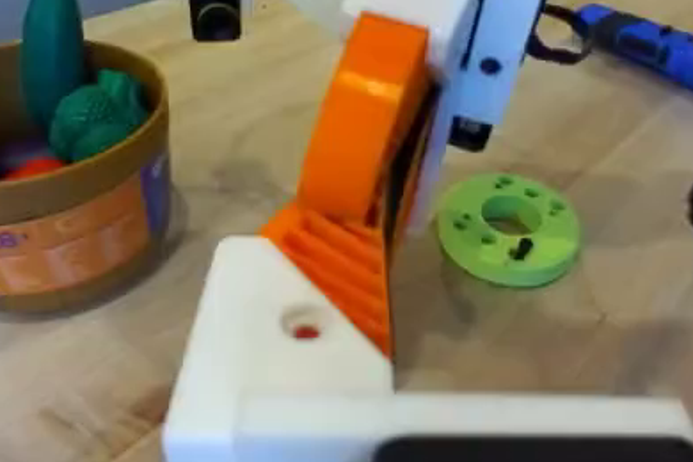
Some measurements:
- width (the green disc): 8.6 cm
